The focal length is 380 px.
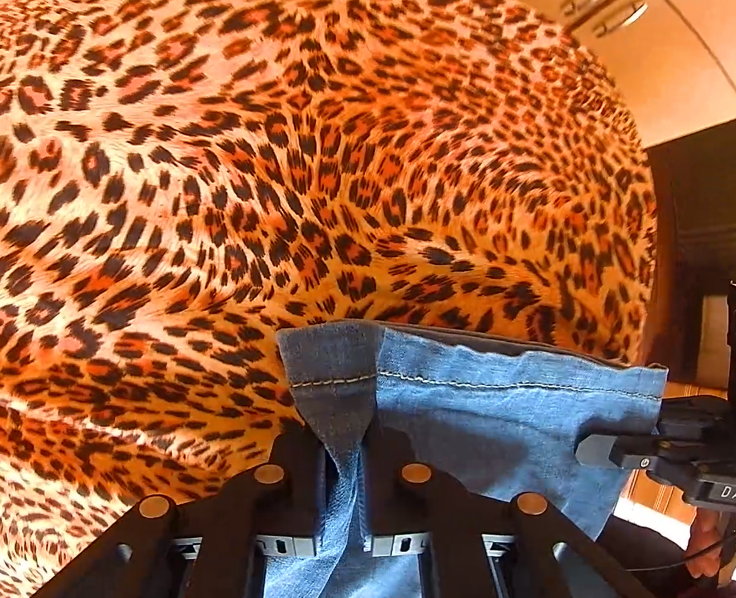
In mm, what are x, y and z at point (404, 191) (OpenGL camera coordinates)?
(16, 45, -152)

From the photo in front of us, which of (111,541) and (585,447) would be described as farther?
(585,447)

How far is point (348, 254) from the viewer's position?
0.14 meters

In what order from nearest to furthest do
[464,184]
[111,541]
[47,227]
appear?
[111,541] < [47,227] < [464,184]

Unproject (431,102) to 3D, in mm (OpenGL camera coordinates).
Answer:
(30, 91, -155)

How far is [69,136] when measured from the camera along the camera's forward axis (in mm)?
106

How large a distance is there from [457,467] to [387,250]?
0.291 feet

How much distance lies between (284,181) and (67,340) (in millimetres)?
107

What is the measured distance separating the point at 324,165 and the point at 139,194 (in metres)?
0.07

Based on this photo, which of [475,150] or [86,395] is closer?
[86,395]

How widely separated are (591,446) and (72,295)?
230 millimetres

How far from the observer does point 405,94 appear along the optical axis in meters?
0.15

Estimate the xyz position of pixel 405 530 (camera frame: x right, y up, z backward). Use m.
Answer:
(0.008, -0.047, -0.065)

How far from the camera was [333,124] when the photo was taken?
0.14 m

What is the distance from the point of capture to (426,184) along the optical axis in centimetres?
15.5

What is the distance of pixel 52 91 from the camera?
0.328 feet

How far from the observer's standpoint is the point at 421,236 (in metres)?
0.15

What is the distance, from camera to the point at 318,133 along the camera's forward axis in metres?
0.14

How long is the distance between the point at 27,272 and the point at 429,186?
0.566 ft

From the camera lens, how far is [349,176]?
5.70 inches

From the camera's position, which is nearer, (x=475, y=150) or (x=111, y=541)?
(x=111, y=541)

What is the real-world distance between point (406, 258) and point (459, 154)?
5.6cm

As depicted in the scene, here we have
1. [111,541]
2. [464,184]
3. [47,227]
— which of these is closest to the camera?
[111,541]
